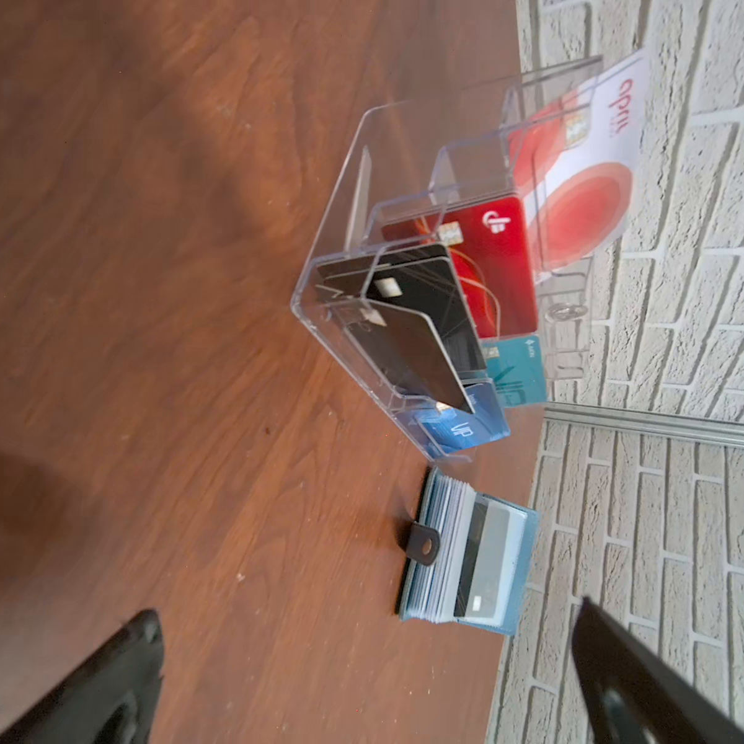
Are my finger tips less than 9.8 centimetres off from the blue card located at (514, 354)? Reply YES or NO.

NO

